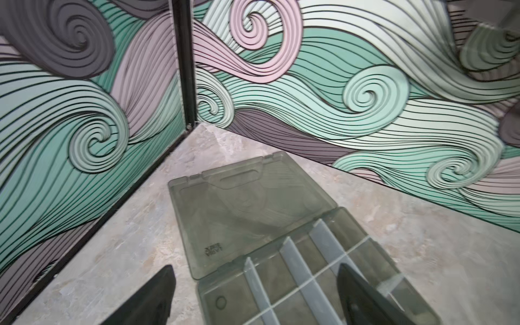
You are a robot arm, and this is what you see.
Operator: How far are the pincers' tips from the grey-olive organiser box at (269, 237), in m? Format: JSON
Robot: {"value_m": 0.252}
